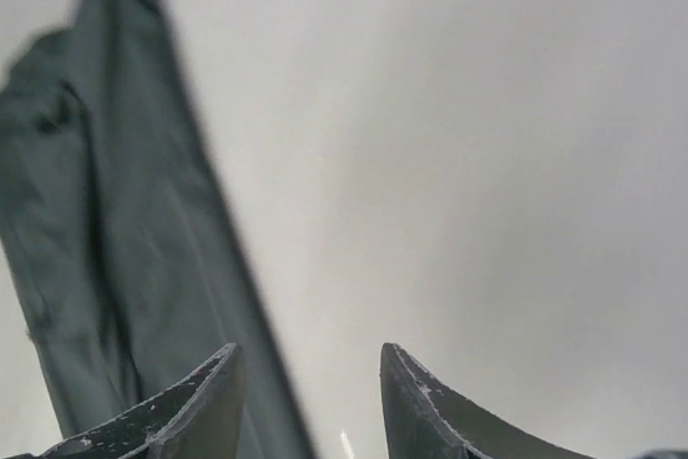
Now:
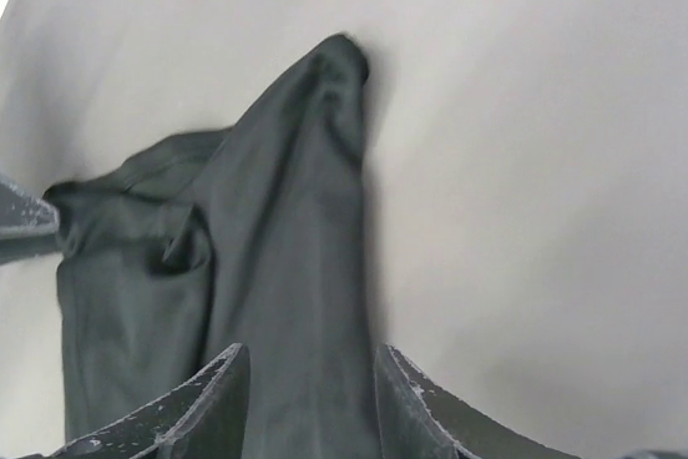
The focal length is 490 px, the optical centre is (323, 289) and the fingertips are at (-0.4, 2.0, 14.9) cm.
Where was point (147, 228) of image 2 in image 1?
[33, 109]
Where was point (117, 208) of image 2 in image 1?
[8, 106]
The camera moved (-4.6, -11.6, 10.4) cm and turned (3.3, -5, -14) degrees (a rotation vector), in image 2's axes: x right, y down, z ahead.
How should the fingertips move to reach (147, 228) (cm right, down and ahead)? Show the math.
Same point in image 1: (33, 109)
Lens distortion: small
Without the rotation = (33, 109) rotated by (-3.3, 5, 14) degrees = (138, 92)
Disparity in y = 92 - 228 = -136 px
Pixels from centre = 92 - 289 = -197 px
Depth = (focal length * move down - pixels from centre * move ahead) / disparity = (490 * (-11.6) - (-197) * 10.4) / (-136) = (-5684 - (-2048.8)) / (-136) = -3635.2 / (-136) = 26.7 cm
Right of the camera = (x - centre x) * depth / focal length = (147 - 323) * 26.7 / 490 = -9.6 cm
Down from the camera = (y - centre y) * depth / focal length = (228 - 289) * 26.7 / 490 = -3.3 cm
Offset = (right, down, depth) - fingertips = (-9.6, -3.3, 26.7) - (-0.4, 2.0, 14.9) = (-9.2, -5.3, 11.8) cm
Between the fingers? no
